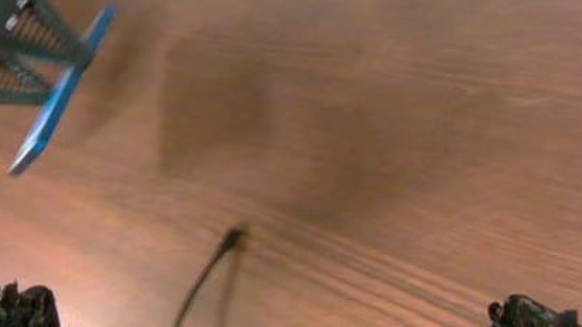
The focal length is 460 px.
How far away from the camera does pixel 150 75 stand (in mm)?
478

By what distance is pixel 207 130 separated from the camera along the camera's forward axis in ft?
1.37

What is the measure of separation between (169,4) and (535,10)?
1.236ft

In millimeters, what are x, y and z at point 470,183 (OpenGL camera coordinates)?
(120, -13, -309)

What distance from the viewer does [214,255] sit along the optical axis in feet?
1.18

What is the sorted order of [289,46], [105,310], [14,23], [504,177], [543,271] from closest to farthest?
[543,271], [504,177], [14,23], [105,310], [289,46]

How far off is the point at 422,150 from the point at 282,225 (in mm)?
116

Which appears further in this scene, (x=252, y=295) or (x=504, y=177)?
(x=252, y=295)

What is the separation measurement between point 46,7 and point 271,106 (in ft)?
0.63

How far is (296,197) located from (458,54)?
0.17 m

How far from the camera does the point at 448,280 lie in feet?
0.95

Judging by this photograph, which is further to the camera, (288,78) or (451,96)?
(288,78)

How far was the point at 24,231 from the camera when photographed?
44.8 centimetres

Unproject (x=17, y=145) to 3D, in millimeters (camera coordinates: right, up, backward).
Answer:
(-311, 21, -513)

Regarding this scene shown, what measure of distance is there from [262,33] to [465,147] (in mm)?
225

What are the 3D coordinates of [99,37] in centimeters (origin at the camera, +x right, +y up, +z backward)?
(-16.2, 10.7, -38.1)

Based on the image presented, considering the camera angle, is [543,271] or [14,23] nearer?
[543,271]

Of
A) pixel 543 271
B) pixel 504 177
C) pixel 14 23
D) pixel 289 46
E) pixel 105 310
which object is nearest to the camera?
pixel 543 271

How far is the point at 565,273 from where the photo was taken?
10.54 inches

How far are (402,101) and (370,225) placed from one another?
0.10 meters

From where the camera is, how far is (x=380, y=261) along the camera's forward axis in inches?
12.19

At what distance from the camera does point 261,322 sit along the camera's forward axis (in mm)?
322

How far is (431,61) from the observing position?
14.19 inches
